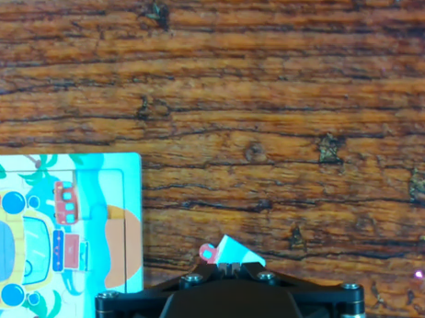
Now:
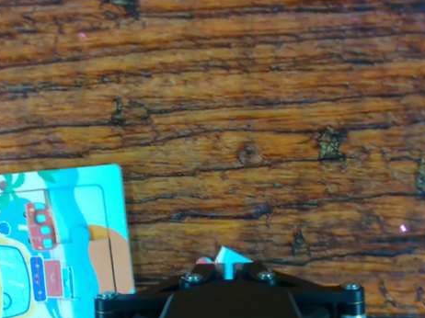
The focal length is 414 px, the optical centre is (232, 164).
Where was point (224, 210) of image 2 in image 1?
[229, 201]
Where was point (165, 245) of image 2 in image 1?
[173, 230]
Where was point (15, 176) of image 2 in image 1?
[49, 156]
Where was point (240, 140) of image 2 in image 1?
[247, 139]
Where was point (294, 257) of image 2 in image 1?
[291, 252]
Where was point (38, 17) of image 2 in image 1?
[84, 25]
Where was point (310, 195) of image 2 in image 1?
[308, 194]
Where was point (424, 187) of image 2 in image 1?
[416, 195]
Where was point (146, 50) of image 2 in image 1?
[172, 56]
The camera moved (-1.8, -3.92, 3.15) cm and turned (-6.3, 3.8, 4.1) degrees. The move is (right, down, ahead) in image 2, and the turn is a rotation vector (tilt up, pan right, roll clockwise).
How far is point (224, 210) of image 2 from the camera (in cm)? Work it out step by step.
Same point in image 1: (229, 201)
Lens distortion: small
With the camera's turn undone = (229, 201) rotated by (6.3, -3.8, -4.1) degrees = (203, 157)
Shift in y = 157 − 210 = -53 px
Pixels from centre = 157 − 164 = -7 px
Depth = (focal length × move down − pixels from centre × move ahead) / shift = (414 × (-3.92) − (-7) × 3.15) / (-53) = (-1622.88 − (-22.05)) / (-53) = -1600.83 / (-53) = 30.2 cm
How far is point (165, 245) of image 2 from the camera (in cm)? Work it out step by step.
Same point in image 1: (173, 230)
Lens distortion: small
With the camera's turn undone = (173, 230) rotated by (6.3, -3.8, -4.1) degrees = (149, 189)
Shift in y = 189 − 245 = -56 px
Pixels from centre = 189 − 164 = 25 px
Depth = (focal length × move down − pixels from centre × move ahead) / shift = (414 × (-3.92) − 25 × 3.15) / (-56) = (-1622.88 − 78.75) / (-56) = -1701.63 / (-56) = 30.4 cm
